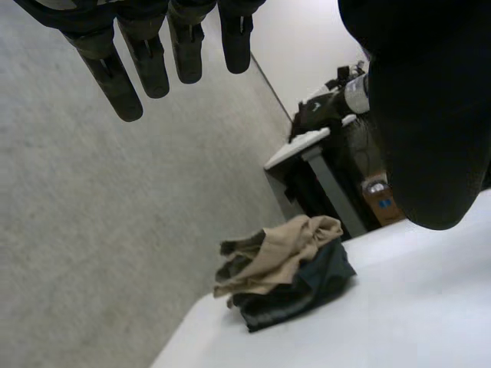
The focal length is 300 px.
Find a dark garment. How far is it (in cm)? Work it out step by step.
Pixel: (321, 279)
Edge pixels: (244, 318), (347, 261)
Apparent size = sqrt((347 - 244)**2 + (318 - 261)**2) = 118 px
Actual size ~ 22.5 cm
Depth = focal length * actual size / apparent size = 300 * 22.5 / 118 = 57.2 cm
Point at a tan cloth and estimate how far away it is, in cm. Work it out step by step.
Pixel: (294, 241)
Edge pixels: (264, 228), (287, 283)
Apparent size = sqrt((287 - 264)**2 + (283 - 228)**2) = 60 px
Actual size ~ 10.6 cm
Depth = focal length * actual size / apparent size = 300 * 10.6 / 60 = 53.0 cm
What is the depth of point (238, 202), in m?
1.39
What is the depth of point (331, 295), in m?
0.55
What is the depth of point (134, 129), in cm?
104.1
